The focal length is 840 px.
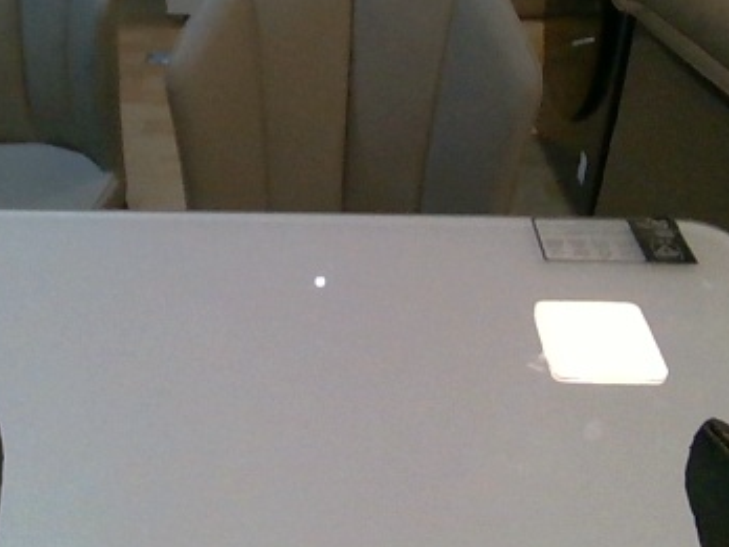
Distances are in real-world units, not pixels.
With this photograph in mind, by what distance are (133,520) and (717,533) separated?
1.517 feet

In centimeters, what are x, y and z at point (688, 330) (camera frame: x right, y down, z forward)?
(26.1, 4.6, 70.8)

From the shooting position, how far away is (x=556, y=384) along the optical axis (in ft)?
2.115

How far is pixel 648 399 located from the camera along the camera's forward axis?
638 millimetres

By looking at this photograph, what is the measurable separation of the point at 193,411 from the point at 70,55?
0.884 meters

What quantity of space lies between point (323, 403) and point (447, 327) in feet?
0.446

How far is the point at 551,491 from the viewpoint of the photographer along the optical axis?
55.5cm

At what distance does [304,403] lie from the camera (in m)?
0.609

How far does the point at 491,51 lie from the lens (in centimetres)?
98.7

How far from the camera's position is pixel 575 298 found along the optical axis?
735mm

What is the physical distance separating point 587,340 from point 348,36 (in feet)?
1.735

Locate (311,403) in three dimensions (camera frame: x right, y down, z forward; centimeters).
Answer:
(-4.0, 9.5, 61.0)

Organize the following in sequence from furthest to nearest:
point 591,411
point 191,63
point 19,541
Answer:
1. point 191,63
2. point 591,411
3. point 19,541

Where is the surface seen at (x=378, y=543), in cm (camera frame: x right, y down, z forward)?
(0.7, 16.3, 50.9)

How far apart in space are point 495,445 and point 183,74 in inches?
23.64

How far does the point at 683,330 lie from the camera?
0.708m

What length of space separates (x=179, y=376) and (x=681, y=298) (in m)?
0.431

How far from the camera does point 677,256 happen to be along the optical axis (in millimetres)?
799

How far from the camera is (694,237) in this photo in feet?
2.728

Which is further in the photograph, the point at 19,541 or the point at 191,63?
the point at 191,63

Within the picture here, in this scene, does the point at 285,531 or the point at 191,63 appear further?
the point at 191,63

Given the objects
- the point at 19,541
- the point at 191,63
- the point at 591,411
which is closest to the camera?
the point at 19,541
